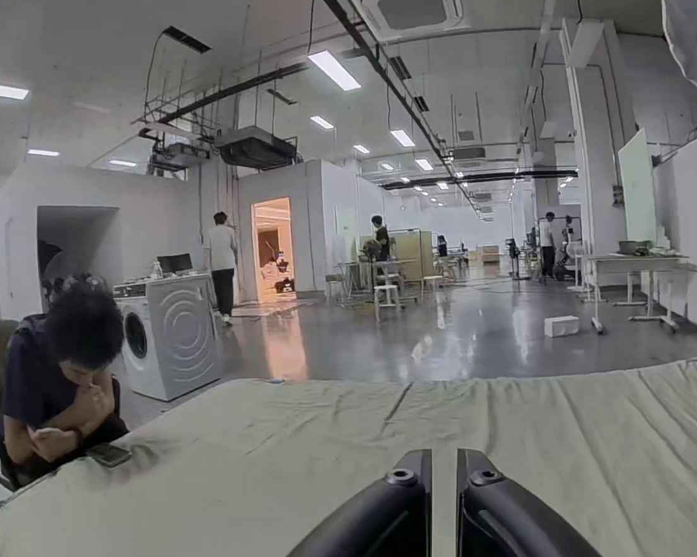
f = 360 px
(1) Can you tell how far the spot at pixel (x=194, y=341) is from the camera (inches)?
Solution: Close to 100.2 in.
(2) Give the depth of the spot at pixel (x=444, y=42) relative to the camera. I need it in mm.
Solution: 5580 mm from the camera.
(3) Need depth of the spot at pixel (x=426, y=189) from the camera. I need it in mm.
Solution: Around 7399 mm.
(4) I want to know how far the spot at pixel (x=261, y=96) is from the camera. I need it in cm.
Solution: It's roughly 680.7 cm from the lens.
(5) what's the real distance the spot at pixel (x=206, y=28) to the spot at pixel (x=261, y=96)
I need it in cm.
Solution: Roughly 208.3 cm.
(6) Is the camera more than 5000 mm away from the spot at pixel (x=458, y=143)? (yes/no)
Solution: yes
